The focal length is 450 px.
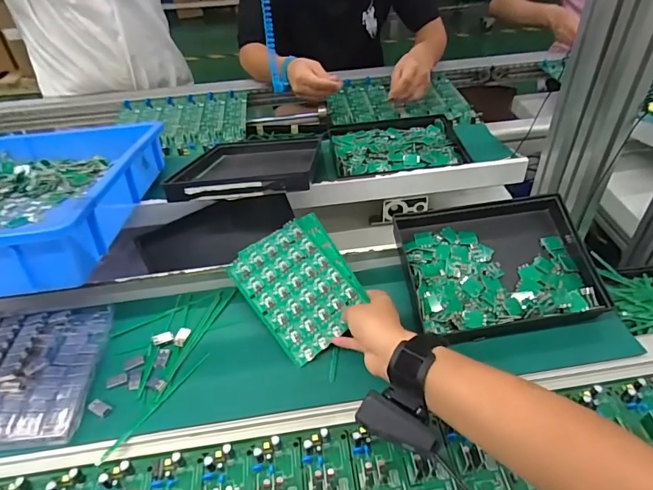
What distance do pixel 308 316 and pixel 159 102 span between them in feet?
2.546

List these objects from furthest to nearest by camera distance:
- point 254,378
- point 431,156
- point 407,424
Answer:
point 431,156, point 254,378, point 407,424

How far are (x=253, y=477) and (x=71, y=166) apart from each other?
2.079ft

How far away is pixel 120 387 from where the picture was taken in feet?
1.659

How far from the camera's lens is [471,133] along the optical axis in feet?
2.842

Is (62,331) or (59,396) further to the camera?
(62,331)

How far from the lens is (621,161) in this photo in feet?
3.103

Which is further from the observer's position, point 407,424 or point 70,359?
point 70,359

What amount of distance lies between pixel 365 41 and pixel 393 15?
4.22 inches

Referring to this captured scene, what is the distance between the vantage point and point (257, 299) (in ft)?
1.814

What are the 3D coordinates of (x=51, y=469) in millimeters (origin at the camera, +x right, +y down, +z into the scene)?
(-266, 218, 451)

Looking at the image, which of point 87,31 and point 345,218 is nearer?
point 345,218

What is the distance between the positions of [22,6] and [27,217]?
2.072 ft

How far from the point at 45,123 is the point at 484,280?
3.581 ft

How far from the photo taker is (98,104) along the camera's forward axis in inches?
45.58

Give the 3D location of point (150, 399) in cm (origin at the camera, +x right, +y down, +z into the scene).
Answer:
(-18.9, 16.7, 49.5)

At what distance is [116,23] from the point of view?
3.341 ft

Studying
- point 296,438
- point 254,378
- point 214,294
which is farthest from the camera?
point 214,294

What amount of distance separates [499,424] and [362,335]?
14.7 cm

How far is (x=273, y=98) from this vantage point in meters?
1.125

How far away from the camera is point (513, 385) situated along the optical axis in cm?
31.6

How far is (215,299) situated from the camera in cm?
59.3

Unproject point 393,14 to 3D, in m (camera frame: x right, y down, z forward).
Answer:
(0.184, -0.626, 1.218)
